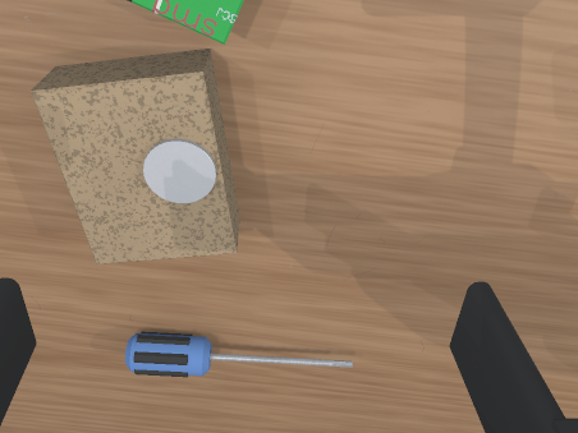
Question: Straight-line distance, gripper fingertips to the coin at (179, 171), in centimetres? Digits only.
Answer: 8.4

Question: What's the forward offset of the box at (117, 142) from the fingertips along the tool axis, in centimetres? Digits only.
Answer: 8.2

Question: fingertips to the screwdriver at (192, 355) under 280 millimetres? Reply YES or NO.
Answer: YES.

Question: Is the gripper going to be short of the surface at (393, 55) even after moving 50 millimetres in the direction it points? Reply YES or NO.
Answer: YES.

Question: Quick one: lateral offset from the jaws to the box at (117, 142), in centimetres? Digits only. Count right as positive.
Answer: -4.4

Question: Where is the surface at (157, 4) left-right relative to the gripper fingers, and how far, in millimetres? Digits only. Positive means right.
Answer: -26

